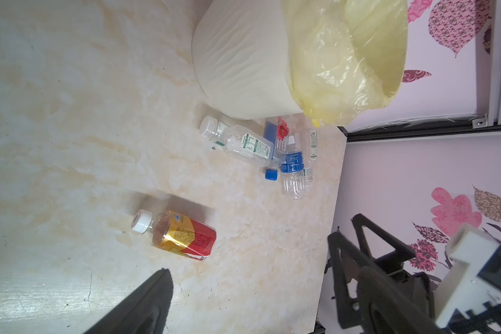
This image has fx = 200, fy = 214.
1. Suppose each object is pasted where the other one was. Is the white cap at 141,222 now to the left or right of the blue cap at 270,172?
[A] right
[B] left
[A]
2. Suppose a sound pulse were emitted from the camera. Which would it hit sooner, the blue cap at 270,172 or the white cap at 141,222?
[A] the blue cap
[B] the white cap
[B]
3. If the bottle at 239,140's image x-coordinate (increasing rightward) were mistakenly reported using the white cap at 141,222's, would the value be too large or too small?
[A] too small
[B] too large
[A]
